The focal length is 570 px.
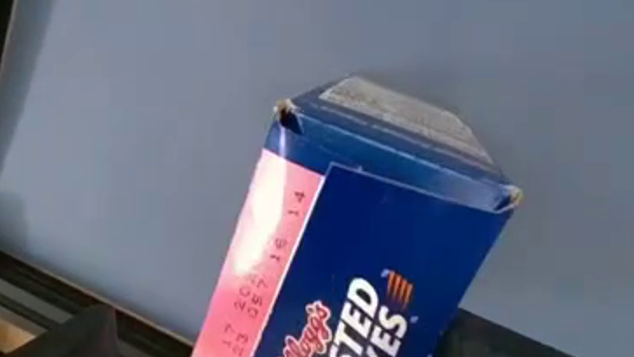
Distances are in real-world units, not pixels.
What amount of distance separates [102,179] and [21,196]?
3.9 centimetres

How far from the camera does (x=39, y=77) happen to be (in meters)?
0.212

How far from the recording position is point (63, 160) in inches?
8.59

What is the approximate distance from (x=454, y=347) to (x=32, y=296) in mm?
186

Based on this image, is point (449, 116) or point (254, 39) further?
point (254, 39)

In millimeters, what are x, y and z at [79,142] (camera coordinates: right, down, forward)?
(-95, -15, 216)

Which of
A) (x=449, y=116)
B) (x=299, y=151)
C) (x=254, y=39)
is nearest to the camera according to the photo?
(x=299, y=151)

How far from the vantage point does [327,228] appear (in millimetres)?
89

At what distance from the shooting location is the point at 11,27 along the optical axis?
0.687 ft

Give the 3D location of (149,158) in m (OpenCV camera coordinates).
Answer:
(-0.066, -0.008, 0.215)

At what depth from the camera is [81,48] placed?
0.208 m

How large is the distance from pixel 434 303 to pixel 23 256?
0.660 feet

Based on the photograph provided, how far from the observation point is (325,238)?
8.9cm

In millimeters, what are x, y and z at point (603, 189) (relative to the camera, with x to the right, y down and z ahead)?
(93, 5, 203)

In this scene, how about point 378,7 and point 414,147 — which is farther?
point 378,7

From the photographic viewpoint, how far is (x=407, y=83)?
0.662 ft

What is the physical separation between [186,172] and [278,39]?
2.36 inches

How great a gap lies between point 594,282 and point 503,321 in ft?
0.106

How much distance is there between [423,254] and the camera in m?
0.089

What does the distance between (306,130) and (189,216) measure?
140mm

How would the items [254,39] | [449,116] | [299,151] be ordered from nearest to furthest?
[299,151]
[449,116]
[254,39]

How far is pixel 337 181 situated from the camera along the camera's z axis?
0.288 ft

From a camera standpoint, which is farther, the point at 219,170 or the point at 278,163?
the point at 219,170
